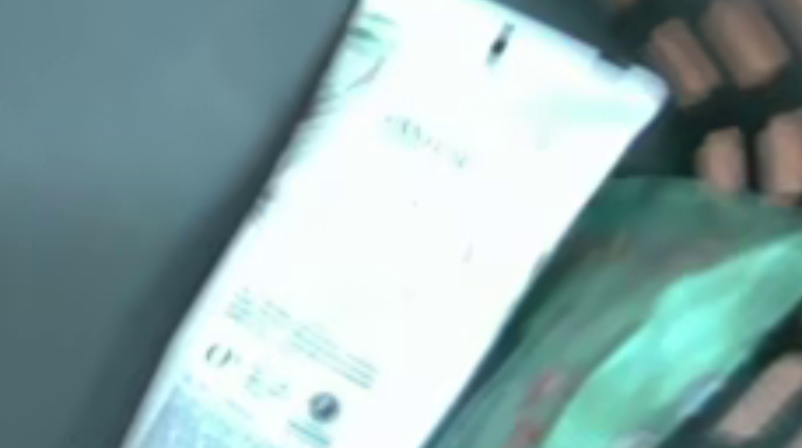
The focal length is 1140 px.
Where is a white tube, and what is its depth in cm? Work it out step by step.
Pixel: (474, 124)
Edge pixels: (190, 314), (426, 438)
Apparent size = sqrt((426 - 190)^2 + (438 - 314)^2) = 267 px
Real size: about 5.9 cm
Depth = focal length * real size / apparent size = 1140 * 5.9 / 267 = 25.2 cm
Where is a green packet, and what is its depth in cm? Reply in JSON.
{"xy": [684, 267], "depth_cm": 23.9}
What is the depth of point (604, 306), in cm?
24.6
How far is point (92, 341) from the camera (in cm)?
28.0
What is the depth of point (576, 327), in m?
0.248
